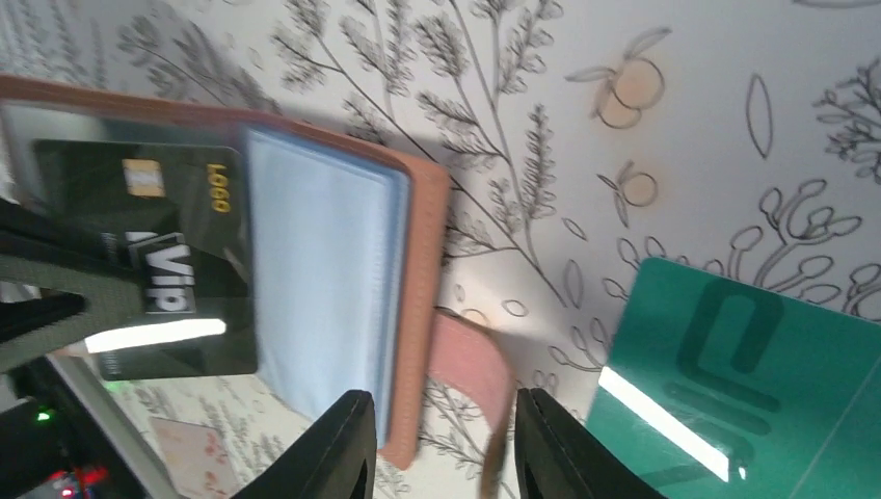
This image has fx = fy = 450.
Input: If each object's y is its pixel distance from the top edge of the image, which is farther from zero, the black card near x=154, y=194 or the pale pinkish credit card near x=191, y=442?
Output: The pale pinkish credit card.
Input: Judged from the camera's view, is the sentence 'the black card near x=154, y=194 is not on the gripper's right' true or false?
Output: True.
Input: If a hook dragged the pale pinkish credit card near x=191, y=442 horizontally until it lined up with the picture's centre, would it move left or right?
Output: Right.
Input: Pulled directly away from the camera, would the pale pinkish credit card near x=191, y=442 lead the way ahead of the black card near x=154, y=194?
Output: Yes.
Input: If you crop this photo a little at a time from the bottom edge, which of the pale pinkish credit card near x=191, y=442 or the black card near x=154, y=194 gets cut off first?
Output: The pale pinkish credit card.
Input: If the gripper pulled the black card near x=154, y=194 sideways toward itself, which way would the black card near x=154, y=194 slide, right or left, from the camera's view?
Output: Right.
